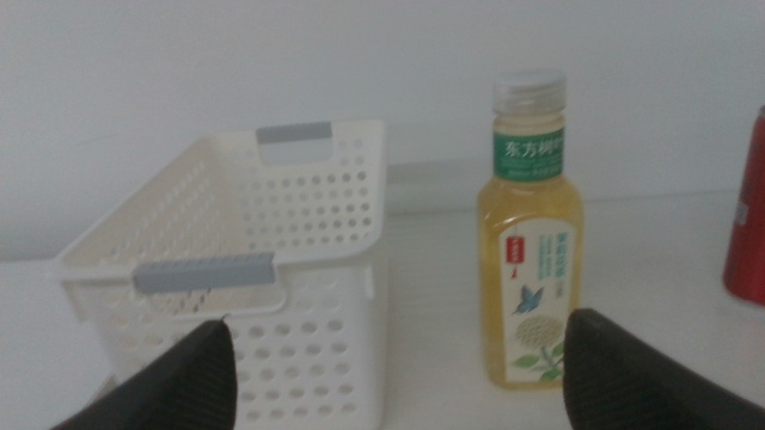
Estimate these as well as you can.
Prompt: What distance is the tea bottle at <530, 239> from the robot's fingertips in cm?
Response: The fingertips are 20.5 cm from the tea bottle at <530, 239>.

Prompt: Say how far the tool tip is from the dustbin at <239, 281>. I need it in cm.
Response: The fingertips are 17.2 cm from the dustbin at <239, 281>.

